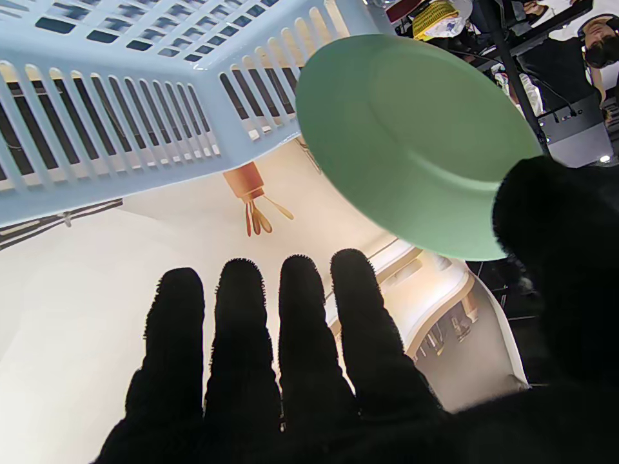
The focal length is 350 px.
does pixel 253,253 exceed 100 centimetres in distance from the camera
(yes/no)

no

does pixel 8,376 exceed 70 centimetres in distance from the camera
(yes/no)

no

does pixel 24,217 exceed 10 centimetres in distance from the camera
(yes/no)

yes

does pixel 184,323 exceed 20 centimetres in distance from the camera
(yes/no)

no

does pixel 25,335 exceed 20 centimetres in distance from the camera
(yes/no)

yes

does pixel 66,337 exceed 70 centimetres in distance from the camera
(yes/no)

no

